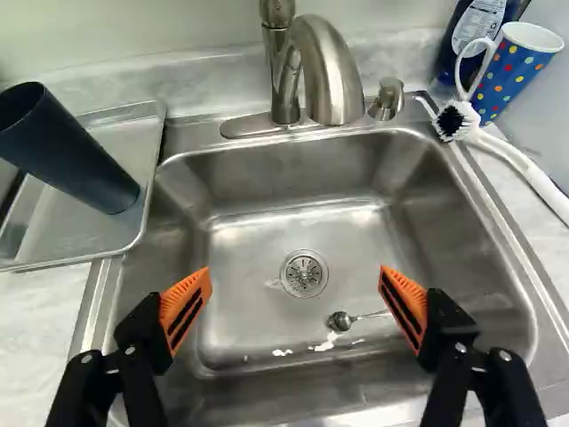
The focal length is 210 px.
Q1. If the bottle at pixel (x=482, y=22) were shoved to the right across the picture, would it head toward the edge or the middle?
A1. The edge.

Q2. If the drain tows the bottle at pixel (x=482, y=22) behind it, which way is the pair heading in the image, left or right?
A2. Left.

Q3. In a top-to-bottom list of what's in the photo, would the faucet be placed ahead of the drain?
A3. Yes.

Q4. If the faucet were perfectly sharp in this shot, would any blur on the bottle at pixel (x=482, y=22) come from it being behind the focus or in front of the focus?
A4. Behind the focus.

